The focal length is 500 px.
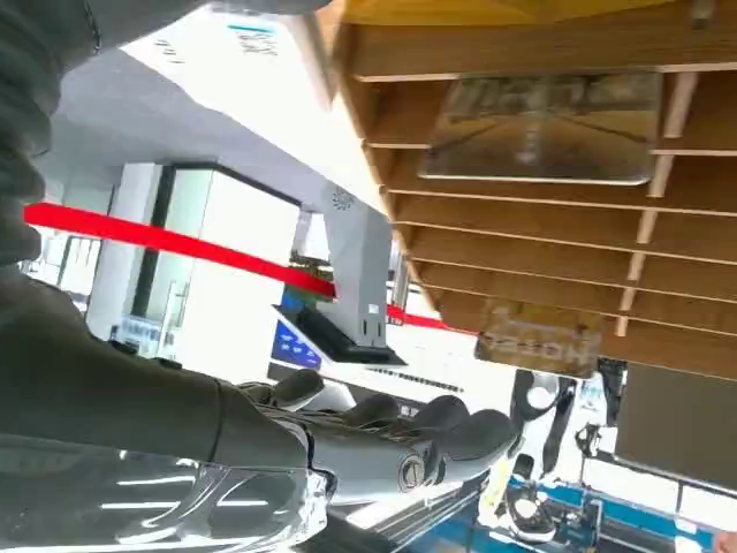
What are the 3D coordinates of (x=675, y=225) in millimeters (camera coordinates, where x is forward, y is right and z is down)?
(181, 113, -19)

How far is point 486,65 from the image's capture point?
0.468 feet

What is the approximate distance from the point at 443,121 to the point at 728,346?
188 mm

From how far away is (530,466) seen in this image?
77.36 inches

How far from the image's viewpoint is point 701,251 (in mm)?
176

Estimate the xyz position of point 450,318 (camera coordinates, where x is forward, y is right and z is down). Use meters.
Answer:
(0.280, 0.046, 0.024)

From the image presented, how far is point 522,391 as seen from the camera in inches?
78.63

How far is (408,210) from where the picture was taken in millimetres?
217

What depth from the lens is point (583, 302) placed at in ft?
0.758

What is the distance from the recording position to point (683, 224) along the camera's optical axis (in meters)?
0.180

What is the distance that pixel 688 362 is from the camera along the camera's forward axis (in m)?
0.234

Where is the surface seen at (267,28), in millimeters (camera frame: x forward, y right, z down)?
(211, -43, -105)

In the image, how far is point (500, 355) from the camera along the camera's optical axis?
0.776 ft
